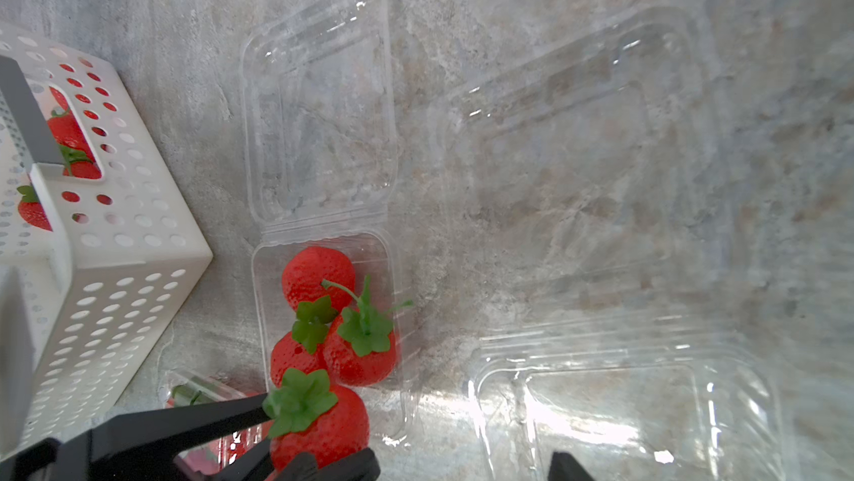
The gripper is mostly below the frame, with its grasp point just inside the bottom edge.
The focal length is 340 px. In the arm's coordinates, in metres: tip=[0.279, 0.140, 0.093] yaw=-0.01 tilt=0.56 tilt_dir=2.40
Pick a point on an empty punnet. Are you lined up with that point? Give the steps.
Empty punnet: at (631, 429)
Where the gripper would land: (512, 369)
Offset right in the image: about 0.053 m
Offset up in the image: about -0.017 m
Image right, in the arm's axes = (cos(yaw), sin(yaw)) = (cos(-0.01), sin(-0.01)) = (1.000, -0.010)
Image up, in the arm's axes = (-sin(yaw), cos(yaw)) = (0.010, 1.000)
Move = offset right * image right + offset up * image up = 0.053 * (1.000, -0.010) + (-0.017) * (0.010, 1.000) = (0.053, -0.018) m
New position = tip + move = (0.279, 0.140) + (0.053, -0.018) = (0.332, 0.122) m
Length of the move = sqrt(0.053^2 + (-0.018)^2) = 0.056 m
Lined up (within 0.02 m)? 0.056 >= 0.02, so no
